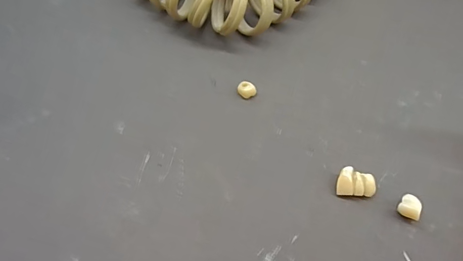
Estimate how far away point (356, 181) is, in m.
0.185
